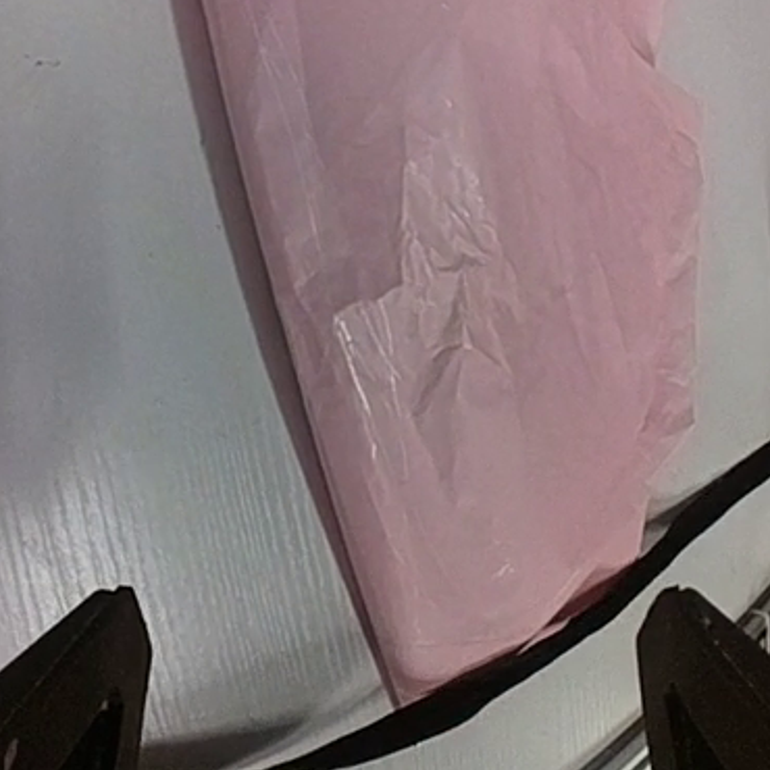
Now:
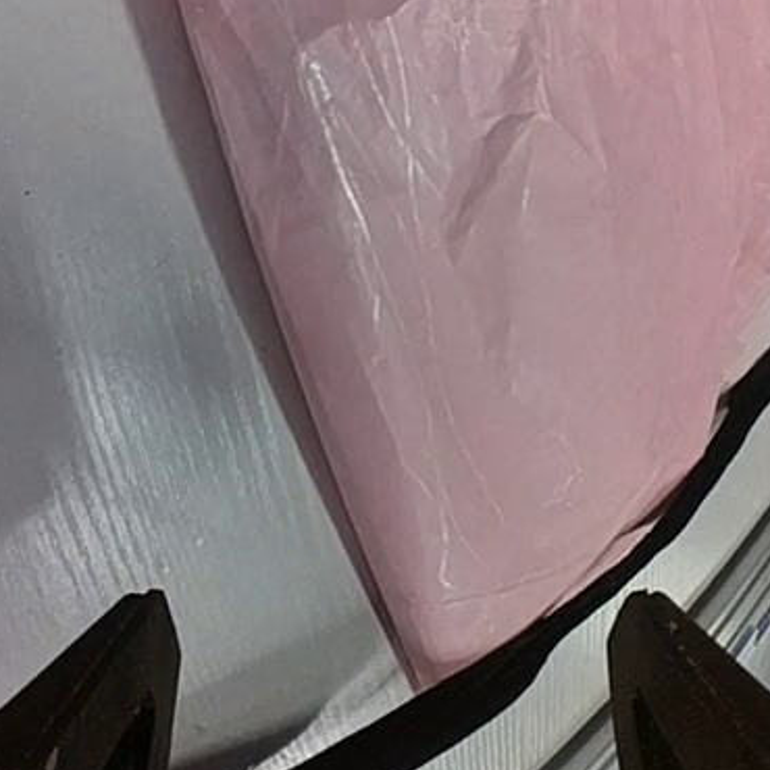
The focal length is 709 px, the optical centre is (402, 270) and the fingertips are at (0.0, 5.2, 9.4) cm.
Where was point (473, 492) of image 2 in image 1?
[434, 569]
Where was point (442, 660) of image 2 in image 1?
[417, 684]
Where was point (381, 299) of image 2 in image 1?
[376, 446]
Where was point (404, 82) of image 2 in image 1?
[389, 331]
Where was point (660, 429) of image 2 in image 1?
[576, 544]
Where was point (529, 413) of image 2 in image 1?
[470, 521]
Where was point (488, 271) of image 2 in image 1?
[439, 433]
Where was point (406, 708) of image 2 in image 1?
[388, 718]
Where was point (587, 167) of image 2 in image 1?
[498, 372]
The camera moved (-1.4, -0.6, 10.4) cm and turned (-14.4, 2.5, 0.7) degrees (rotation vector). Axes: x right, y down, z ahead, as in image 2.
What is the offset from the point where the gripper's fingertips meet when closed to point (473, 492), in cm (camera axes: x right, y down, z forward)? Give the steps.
Same point in image 1: (434, 569)
Lens distortion: too large to triangulate
Depth by eye ≈ 15.1 cm
Right of the camera ≈ 1.6 cm
Down from the camera ≈ 4.9 cm
Offset = (right, down, depth) − fingertips = (1.6, 4.9, 15.1) − (0.0, 5.2, 9.4) = (1.6, -0.3, 5.7) cm
Would the fingertips close on that exact spot? no
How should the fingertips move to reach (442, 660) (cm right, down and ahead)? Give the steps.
Same point in image 1: (417, 684)
Lens distortion: too large to triangulate
Depth by eye ≈ 16.9 cm
Right of the camera ≈ 1.1 cm
Down from the camera ≈ 10.4 cm
Offset = (right, down, depth) − fingertips = (1.1, 10.4, 16.9) − (0.0, 5.2, 9.4) = (1.1, 5.2, 7.5) cm
Would the fingertips close on that exact spot? no
